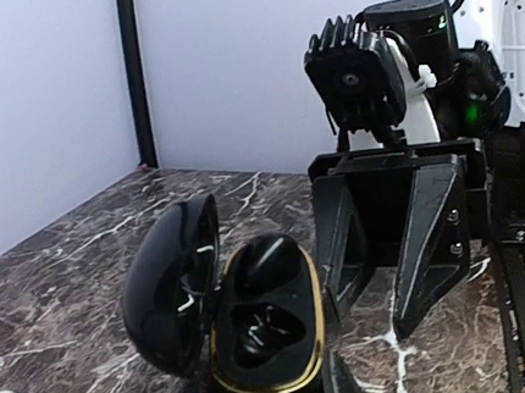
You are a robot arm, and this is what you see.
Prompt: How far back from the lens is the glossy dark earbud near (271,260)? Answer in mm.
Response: 93 mm

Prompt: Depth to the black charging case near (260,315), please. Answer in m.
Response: 0.083 m

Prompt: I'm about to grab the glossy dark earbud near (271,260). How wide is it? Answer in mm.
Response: 15 mm

